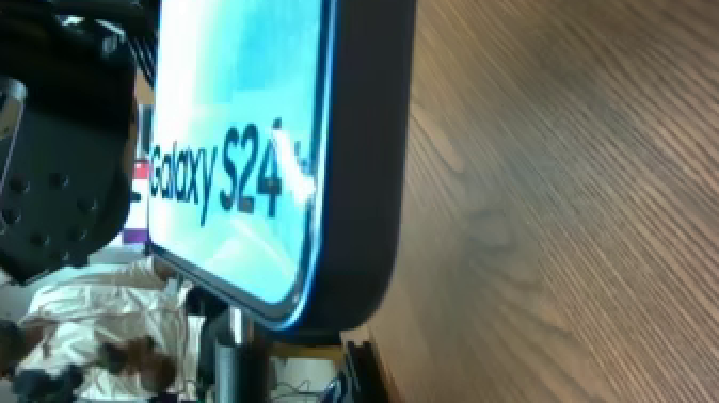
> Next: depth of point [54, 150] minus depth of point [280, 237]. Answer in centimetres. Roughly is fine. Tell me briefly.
About 16 cm further away.
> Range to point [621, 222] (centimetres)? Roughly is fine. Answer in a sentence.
It's 29 cm away.
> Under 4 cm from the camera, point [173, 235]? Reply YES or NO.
NO.
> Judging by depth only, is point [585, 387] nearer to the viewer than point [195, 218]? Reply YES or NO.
NO.
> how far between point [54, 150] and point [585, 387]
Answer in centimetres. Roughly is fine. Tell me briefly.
~23 cm
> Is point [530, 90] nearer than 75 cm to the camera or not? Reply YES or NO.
YES.
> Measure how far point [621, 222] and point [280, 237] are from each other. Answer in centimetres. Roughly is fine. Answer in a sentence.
My estimate is 25 cm.
